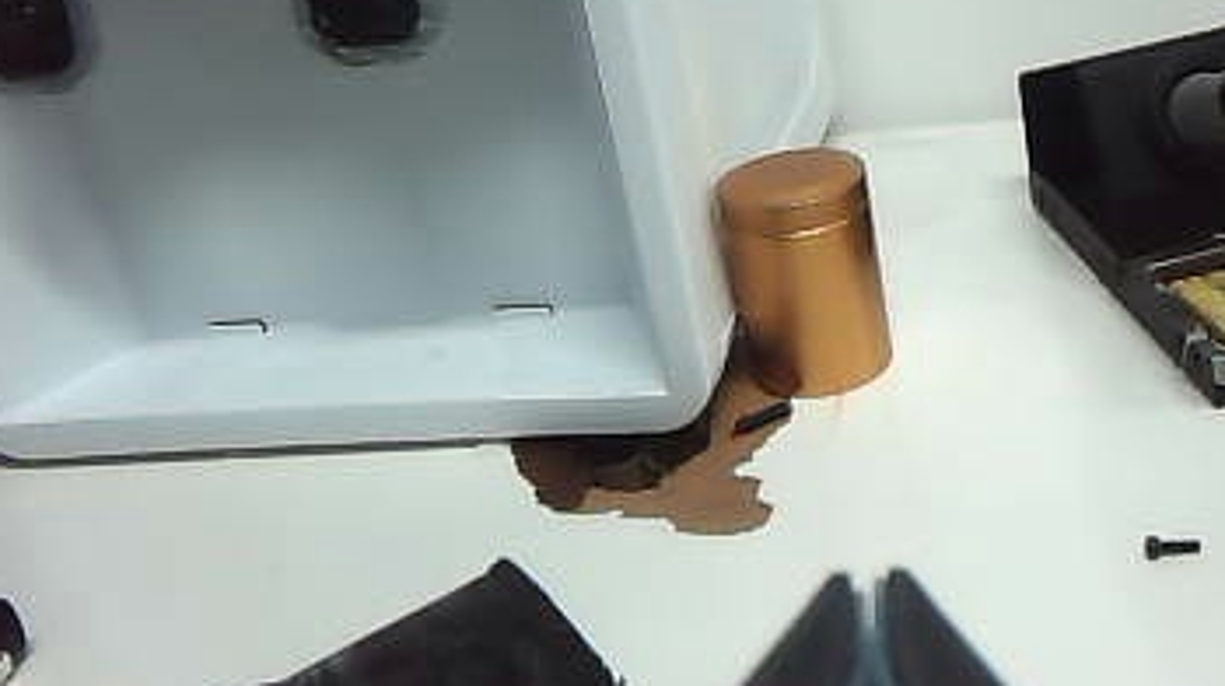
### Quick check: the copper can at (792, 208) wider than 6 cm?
no

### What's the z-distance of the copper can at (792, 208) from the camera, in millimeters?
The camera is 450 mm from the copper can at (792, 208).

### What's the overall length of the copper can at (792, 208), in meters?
I'd put the copper can at (792, 208) at 0.073 m.

